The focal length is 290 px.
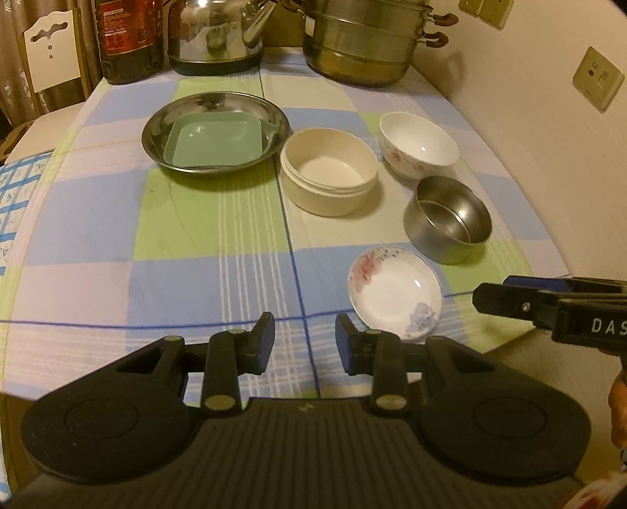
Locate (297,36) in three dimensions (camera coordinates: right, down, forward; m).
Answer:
(-0.023, -0.574, 0.642)

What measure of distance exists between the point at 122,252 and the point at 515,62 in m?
0.750

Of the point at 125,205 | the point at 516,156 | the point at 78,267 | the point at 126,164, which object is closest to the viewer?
the point at 78,267

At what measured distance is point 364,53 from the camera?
0.484m

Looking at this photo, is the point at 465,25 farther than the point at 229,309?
Yes

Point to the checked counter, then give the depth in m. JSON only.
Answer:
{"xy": [118, 219], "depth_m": 0.302}

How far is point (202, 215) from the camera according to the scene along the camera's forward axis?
1.065 ft

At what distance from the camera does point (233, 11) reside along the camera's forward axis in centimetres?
43.1

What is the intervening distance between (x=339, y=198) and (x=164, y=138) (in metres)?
0.272

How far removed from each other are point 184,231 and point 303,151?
184mm

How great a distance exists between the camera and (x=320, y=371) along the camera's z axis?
9.72 inches

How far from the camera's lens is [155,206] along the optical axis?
1.053ft

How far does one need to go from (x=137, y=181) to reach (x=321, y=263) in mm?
266

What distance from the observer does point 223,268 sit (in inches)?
11.50

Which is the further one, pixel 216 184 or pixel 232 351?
pixel 216 184

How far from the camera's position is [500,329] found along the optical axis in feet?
0.940

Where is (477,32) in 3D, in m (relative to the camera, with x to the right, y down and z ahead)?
(0.405, -0.507, 0.454)

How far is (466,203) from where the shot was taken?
35.4cm
